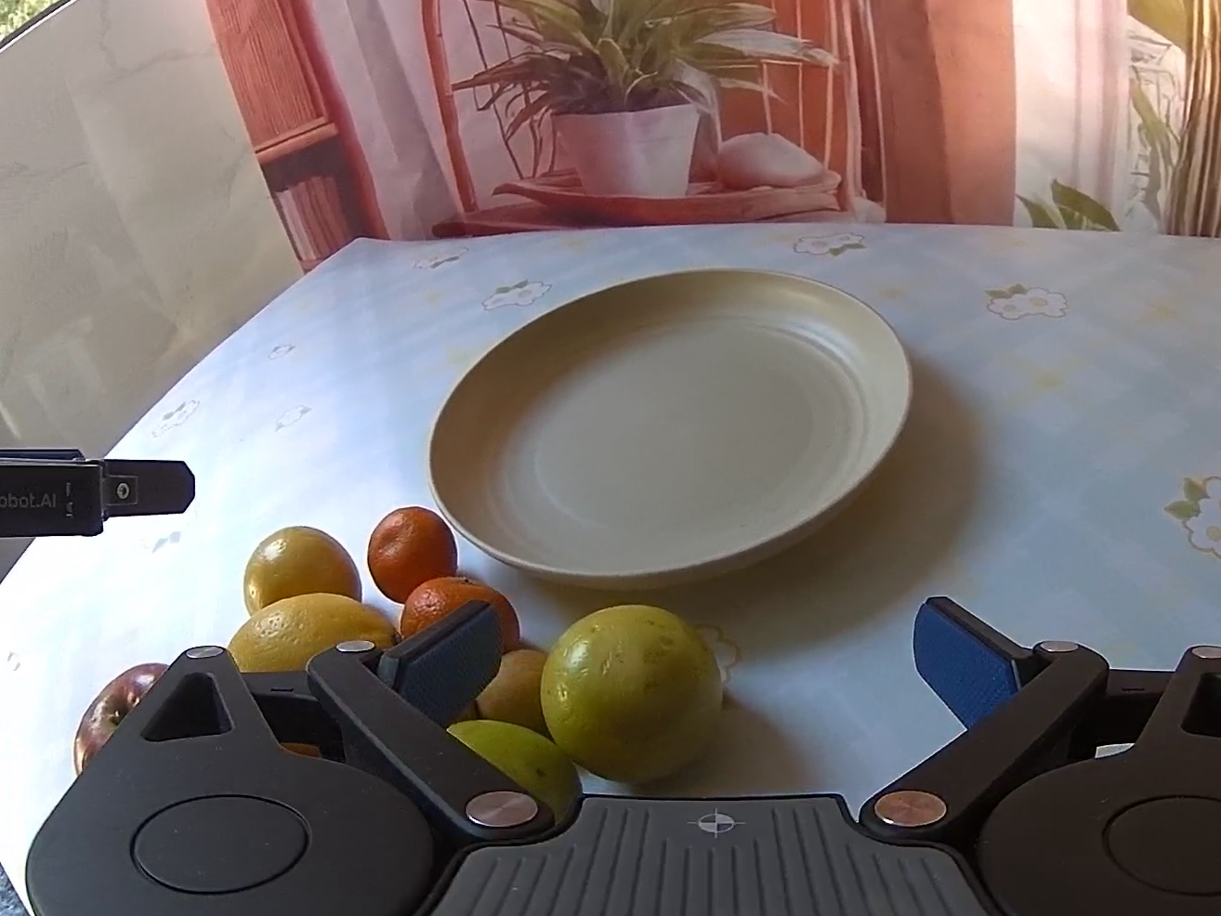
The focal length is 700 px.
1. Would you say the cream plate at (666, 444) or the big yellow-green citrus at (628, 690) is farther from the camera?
cream plate
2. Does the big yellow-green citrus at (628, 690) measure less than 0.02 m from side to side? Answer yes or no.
No.
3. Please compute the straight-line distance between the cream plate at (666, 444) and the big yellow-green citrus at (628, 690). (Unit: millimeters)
136
